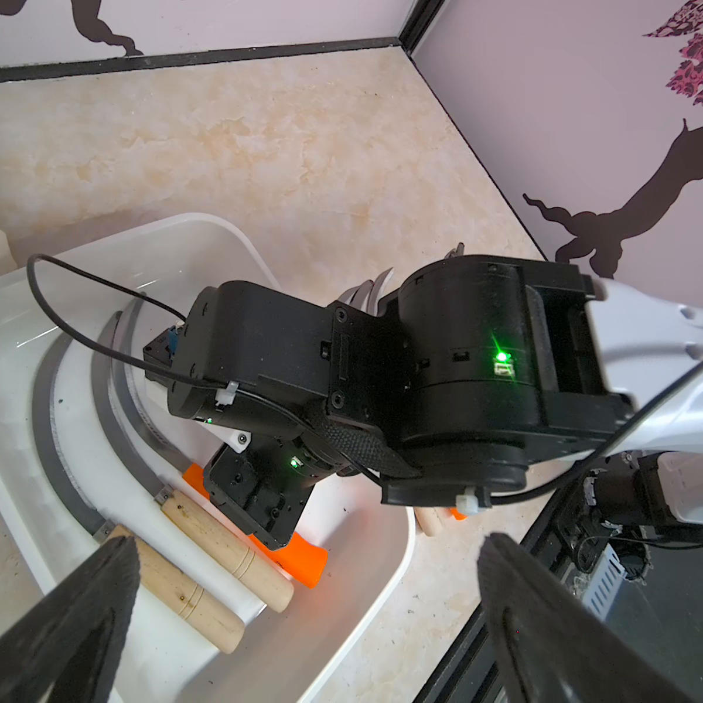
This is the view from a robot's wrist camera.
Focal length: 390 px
Nudging the white tray at (184, 252) so it sits nearer the image's vertical centre line means moving it which way, right or left?
1. left
2. right
2
If this photo were printed across a two-page spread, which page would the white tray at (184, 252) be on, left or right?
1. left
2. right
1
